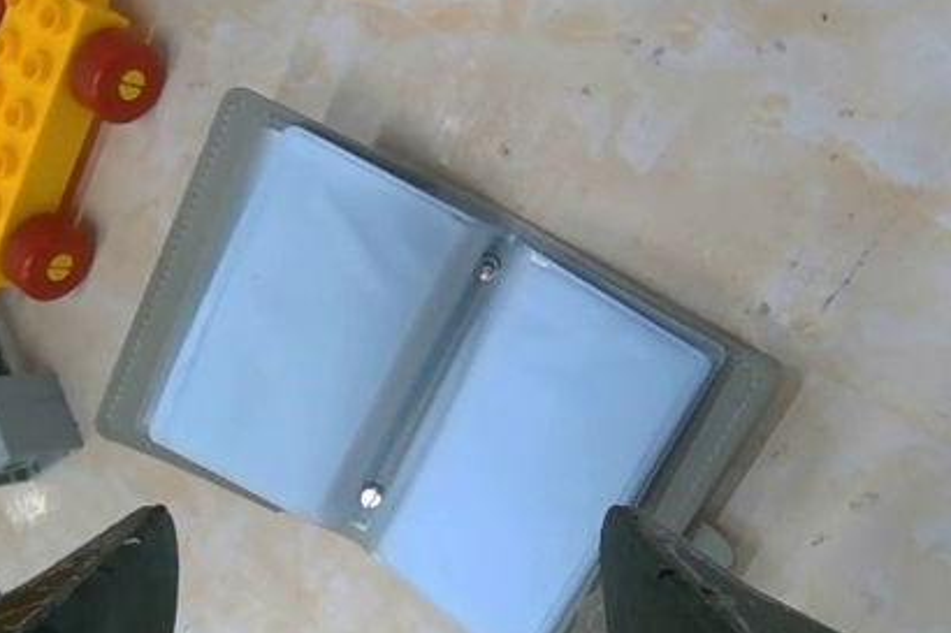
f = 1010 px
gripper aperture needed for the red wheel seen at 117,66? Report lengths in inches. 1.1 in
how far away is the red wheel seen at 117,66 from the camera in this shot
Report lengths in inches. 11.8 in
